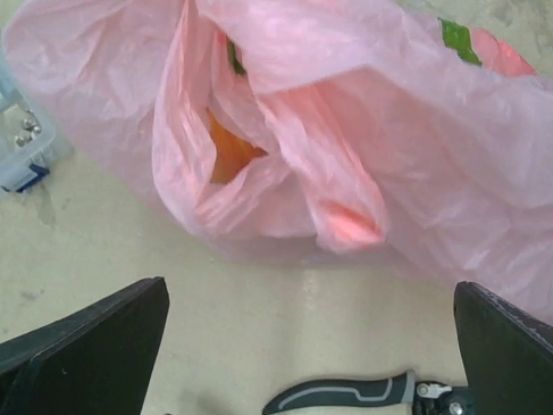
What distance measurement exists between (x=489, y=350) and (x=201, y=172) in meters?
0.126

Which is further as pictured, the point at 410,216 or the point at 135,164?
the point at 135,164

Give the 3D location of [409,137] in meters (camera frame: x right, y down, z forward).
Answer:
(0.037, -0.020, 0.132)

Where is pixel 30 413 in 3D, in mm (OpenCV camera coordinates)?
(-40, 34, 85)

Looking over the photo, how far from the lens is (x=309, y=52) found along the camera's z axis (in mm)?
121

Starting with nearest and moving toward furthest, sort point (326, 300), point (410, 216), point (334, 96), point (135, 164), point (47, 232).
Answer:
1. point (334, 96)
2. point (410, 216)
3. point (135, 164)
4. point (326, 300)
5. point (47, 232)

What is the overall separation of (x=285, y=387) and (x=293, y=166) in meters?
0.247

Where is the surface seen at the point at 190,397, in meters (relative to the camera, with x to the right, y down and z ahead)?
(-0.058, 0.131, 0.343)

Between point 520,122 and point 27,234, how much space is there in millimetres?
359

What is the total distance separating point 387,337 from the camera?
0.330 metres

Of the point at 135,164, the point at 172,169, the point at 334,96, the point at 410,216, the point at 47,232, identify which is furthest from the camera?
the point at 47,232

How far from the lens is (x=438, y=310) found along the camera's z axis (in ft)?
1.075

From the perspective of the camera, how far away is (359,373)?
328mm

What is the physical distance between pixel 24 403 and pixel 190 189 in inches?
4.63

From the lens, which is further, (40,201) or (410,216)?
(40,201)

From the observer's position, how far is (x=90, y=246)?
0.375 m

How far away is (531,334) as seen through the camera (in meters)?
0.093

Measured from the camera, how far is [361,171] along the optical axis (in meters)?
0.128

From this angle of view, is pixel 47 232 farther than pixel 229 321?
Yes

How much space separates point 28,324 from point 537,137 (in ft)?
1.183

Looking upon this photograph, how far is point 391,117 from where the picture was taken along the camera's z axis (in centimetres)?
12.8

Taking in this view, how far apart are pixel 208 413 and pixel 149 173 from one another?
0.596ft

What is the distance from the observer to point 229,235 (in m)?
0.193
